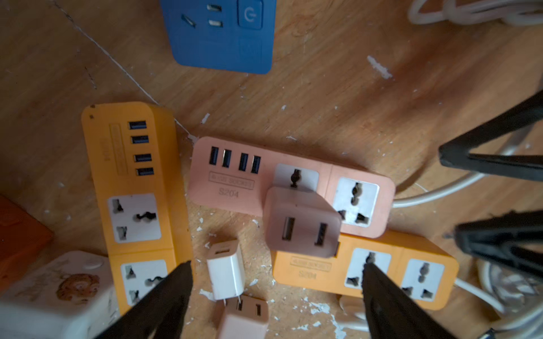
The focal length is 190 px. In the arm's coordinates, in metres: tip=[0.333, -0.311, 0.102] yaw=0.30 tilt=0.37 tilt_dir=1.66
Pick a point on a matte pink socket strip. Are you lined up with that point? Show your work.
Matte pink socket strip: at (235, 176)
Spot straight below the gripper: (267, 212)
Error right in the picture ≈ -0.025 m
Error up in the picture ≈ 0.037 m
Picture right, in the arm's axes = (cos(yaw), sin(yaw)) = (cos(0.30), sin(0.30)) = (0.955, 0.296)
Picture up, in the arm's axes = (-sin(yaw), cos(yaw)) = (-0.296, 0.955)
Move = error right * picture right + error up * picture up = -0.025 * (0.955, 0.296) + 0.037 * (-0.296, 0.955) = (-0.035, 0.028) m
Target = tip + move = (0.333, -0.311) + (-0.035, 0.028) = (0.298, -0.283) m
Distance to move = sqrt((-0.035)^2 + 0.028^2) = 0.045 m
Lined up (within 0.02 m)? 0.045 >= 0.02, so no
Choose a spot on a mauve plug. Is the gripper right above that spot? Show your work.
Mauve plug: at (302, 223)
Spot straight below the gripper: (267, 212)
Error right in the picture ≈ 0.016 m
Error up in the picture ≈ 0.020 m (measured parallel to the ground, though from here the point appears below the landing spot)
Picture right, in the arm's axes = (cos(yaw), sin(yaw)) = (cos(0.30), sin(0.30)) = (0.955, 0.296)
Picture up, in the arm's axes = (-sin(yaw), cos(yaw)) = (-0.296, 0.955)
Move = error right * picture right + error up * picture up = 0.016 * (0.955, 0.296) + 0.020 * (-0.296, 0.955) = (0.009, 0.024) m
Target = tip + move = (0.333, -0.311) + (0.009, 0.024) = (0.342, -0.287) m
Distance to move = sqrt(0.009^2 + 0.024^2) = 0.026 m
Lined up (within 0.02 m)? 0.026 >= 0.02, so no
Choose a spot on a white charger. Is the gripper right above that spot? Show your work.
White charger: at (225, 273)
Spot straight below the gripper: (267, 212)
Error right in the picture ≈ -0.036 m
Error up in the picture ≈ -0.040 m
Picture right, in the arm's axes = (cos(yaw), sin(yaw)) = (cos(0.30), sin(0.30)) = (0.955, 0.296)
Picture up, in the arm's axes = (-sin(yaw), cos(yaw)) = (-0.296, 0.955)
Move = error right * picture right + error up * picture up = -0.036 * (0.955, 0.296) + (-0.040) * (-0.296, 0.955) = (-0.023, -0.049) m
Target = tip + move = (0.333, -0.311) + (-0.023, -0.049) = (0.310, -0.360) m
Distance to move = sqrt((-0.023)^2 + (-0.049)^2) = 0.054 m
Lined up (within 0.02 m)? 0.054 >= 0.02, so no
